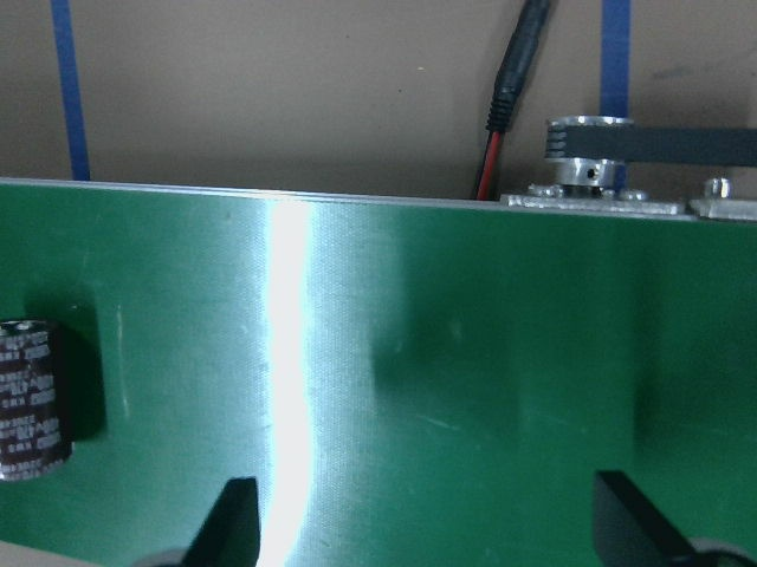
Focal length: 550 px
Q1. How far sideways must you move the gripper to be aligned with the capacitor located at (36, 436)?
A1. Left by 13.5 cm

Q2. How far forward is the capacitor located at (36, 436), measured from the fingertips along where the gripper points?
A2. 3.4 cm

